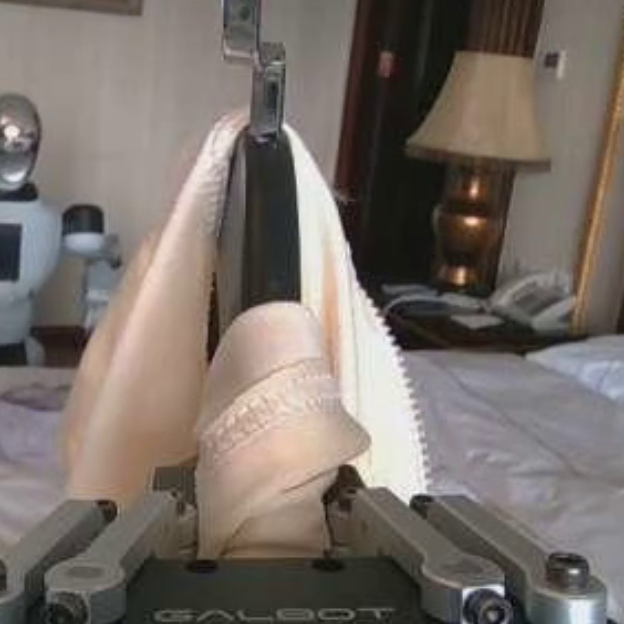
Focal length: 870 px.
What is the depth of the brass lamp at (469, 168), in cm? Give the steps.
Real size ~ 60.8 cm
Opposite edges: (436, 243), (520, 56)
Size in the image = sqrt((520 - 436)**2 + (243 - 56)**2) = 205 px
Distance from the camera = focal length * real size / size in the image = 870 * 60.8 / 205 = 258.0 cm
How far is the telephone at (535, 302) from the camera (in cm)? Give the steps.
Real size ~ 22.5 cm
Opposite edges: (490, 302), (574, 302)
Size in the image = 574 - 490 = 84 px
Distance from the camera = focal length * real size / size in the image = 870 * 22.5 / 84 = 233.0 cm
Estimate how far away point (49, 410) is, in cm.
132.8
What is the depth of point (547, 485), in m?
1.286
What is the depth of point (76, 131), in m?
3.545
